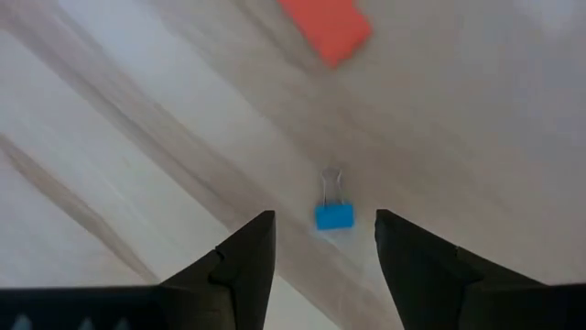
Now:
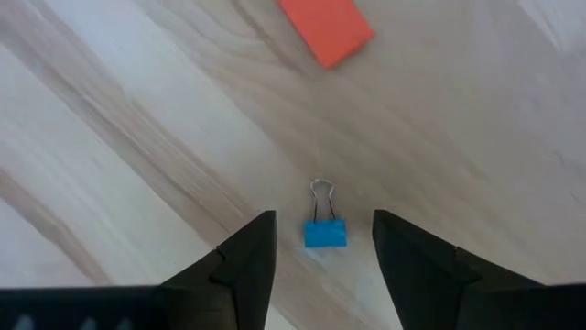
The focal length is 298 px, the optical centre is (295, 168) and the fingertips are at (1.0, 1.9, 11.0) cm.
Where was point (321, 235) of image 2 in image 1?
[331, 218]
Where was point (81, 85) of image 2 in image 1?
[102, 86]
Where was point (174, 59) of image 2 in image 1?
[187, 60]
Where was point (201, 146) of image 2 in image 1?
[217, 140]
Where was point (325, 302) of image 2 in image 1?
[336, 277]
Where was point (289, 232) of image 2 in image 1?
[302, 217]
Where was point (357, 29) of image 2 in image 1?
[356, 25]
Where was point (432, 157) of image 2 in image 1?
[432, 145]
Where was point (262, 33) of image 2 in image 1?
[270, 35]
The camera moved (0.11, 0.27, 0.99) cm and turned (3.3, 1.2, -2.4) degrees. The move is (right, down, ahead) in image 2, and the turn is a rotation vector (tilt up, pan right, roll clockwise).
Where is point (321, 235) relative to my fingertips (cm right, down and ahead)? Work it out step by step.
Match in image 1: (331, 218)
Lens distortion: small
Without the rotation = (331, 218) rotated by (-3.3, -1.2, 2.4) degrees = (323, 237)
Disparity in x = 323 - 321 = 2 px, too small to triangulate
Estimated depth: about 10.8 cm
Right of the camera = (x - centre x) * depth / focal length = (321 - 295) * 10.8 / 298 = 0.9 cm
Down from the camera = (y - centre y) * depth / focal length = (235 - 168) * 10.8 / 298 = 2.4 cm
From the fingertips = (right, down, depth) - fingertips = (0.9, 2.4, 10.8) - (1.0, 1.9, 11.0) = (-0.1, 0.5, -0.2) cm
If I closed now, would that point be between the fingertips? yes
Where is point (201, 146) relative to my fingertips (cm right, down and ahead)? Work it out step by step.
Match in image 1: (217, 140)
Lens distortion: small
Without the rotation = (217, 140) rotated by (-3.3, -1.2, 2.4) degrees = (212, 154)
Disparity in x = 212 - 201 = 11 px
Pixels from centre = 212 - 295 = -83 px
Depth = (focal length * move right - pixels from centre * move ahead) / disparity = (298 * 0.11 - (-83) * 0.99) / 11 = (32.78 - (-82.17)) / 11 = 114.95 / 11 = 10.5 cm
Right of the camera = (x - centre x) * depth / focal length = (201 - 295) * 10.5 / 298 = -3.3 cm
Down from the camera = (y - centre y) * depth / focal length = (146 - 168) * 10.5 / 298 = -0.8 cm
From the fingertips = (right, down, depth) - fingertips = (-3.3, -0.8, 10.5) - (1.0, 1.9, 11.0) = (-4.3, -2.7, -0.5) cm
If I closed now, would that point be between the fingertips? no
